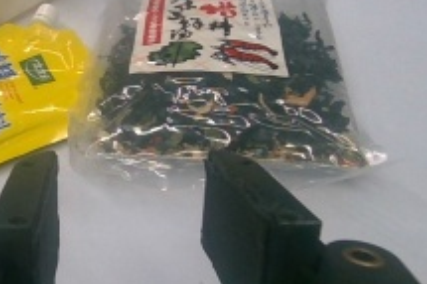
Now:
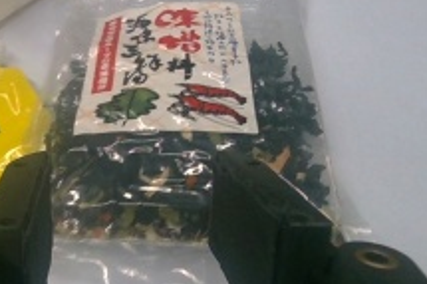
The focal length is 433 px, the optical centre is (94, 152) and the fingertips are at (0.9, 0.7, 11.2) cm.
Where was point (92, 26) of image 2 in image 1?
out of view
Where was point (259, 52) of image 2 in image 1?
[287, 21]
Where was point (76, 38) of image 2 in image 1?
[124, 7]
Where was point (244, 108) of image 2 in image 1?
[276, 58]
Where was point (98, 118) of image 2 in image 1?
[150, 61]
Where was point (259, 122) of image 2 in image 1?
[288, 69]
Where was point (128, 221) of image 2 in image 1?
[176, 141]
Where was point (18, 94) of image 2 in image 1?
[72, 51]
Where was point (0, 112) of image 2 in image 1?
[55, 65]
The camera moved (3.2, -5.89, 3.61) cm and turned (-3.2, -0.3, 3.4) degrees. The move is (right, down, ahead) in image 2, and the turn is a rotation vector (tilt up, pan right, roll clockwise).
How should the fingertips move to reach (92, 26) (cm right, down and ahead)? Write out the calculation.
Match in image 1: out of view, so can't triangulate
Depth by eye ≈ 31.8 cm
Right of the camera = (x - centre x) * depth / focal length = (92 - 94) * 31.8 / 433 = -0.1 cm
Down from the camera = (y - centre y) * depth / focal length = (26 - 152) * 31.8 / 433 = -9.3 cm
From the fingertips = (right, down, depth) - fingertips = (-0.1, -9.3, 31.8) - (0.9, 0.7, 11.2) = (-1.0, -10.0, 20.6) cm
Is that point where the fingertips would close? no
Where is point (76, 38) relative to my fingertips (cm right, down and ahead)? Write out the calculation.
Match in image 1: (124, 7)
Lens distortion: small
Without the rotation = (124, 7) rotated by (3.2, 0.3, -3.4) degrees = (117, -22)
Shift in y = -22 - 38 = -60 px
Pixels from centre = -22 - 152 = -174 px
Depth = (focal length * move down - pixels from centre * move ahead) / shift = (433 * (-5.89) - (-174) * 3.61) / (-60) = (-2550.37 - (-628.14)) / (-60) = -1922.23 / (-60) = 32.0 cm
Right of the camera = (x - centre x) * depth / focal length = (76 - 94) * 32.0 / 433 = -1.3 cm
Down from the camera = (y - centre y) * depth / focal length = (38 - 152) * 32.0 / 433 = -8.4 cm
From the fingertips = (right, down, depth) - fingertips = (-1.3, -8.4, 32.0) - (0.9, 0.7, 11.2) = (-2.2, -9.1, 20.8) cm
Is that point where the fingertips would close? no
